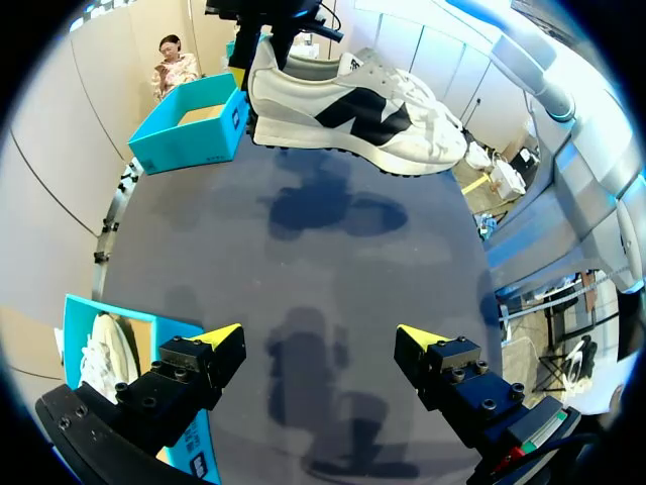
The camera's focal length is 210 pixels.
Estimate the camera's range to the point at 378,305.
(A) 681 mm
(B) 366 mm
B

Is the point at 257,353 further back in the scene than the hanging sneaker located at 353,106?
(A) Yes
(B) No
A

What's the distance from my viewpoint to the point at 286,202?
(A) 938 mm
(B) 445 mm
B

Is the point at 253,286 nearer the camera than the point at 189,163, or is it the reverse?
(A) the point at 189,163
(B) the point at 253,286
B

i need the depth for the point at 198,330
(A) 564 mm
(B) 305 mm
B

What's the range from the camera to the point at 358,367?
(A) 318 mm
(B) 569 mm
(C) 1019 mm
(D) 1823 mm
A

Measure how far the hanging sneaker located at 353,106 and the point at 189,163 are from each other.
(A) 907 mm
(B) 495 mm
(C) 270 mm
B

